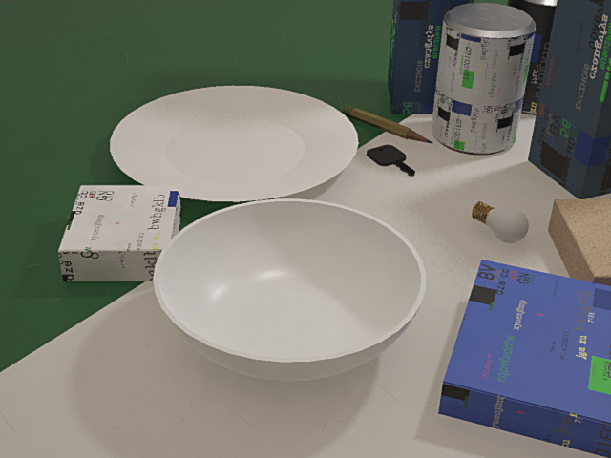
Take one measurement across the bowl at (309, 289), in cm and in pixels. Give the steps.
Real span: about 15.6 cm
Endpoints: (155, 289), (425, 289)
Apparent span = 425 - 155 = 270 px
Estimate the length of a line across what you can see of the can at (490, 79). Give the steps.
Real span: about 7.2 cm
Endpoints: (437, 74), (525, 83)
Apparent span = sqrt((525 - 437)^2 + (83 - 74)^2) = 88 px
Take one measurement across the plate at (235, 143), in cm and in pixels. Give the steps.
Real span: about 20.4 cm
Endpoints: (110, 143), (357, 143)
Apparent span = 357 - 110 = 247 px
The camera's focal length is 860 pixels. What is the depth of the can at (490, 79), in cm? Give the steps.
Distance = focal length * real span / apparent span = 860 * 7.2 / 88 = 70.4 cm
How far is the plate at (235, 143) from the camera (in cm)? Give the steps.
Distance = focal length * real span / apparent span = 860 * 20.4 / 247 = 71.0 cm
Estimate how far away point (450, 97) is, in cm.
71.5
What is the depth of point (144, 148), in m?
0.71
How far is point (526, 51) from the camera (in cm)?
69.1
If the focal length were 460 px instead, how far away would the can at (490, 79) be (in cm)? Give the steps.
Distance = focal length * real span / apparent span = 460 * 7.2 / 88 = 37.6 cm
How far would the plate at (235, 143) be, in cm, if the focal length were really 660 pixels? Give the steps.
Distance = focal length * real span / apparent span = 660 * 20.4 / 247 = 54.5 cm
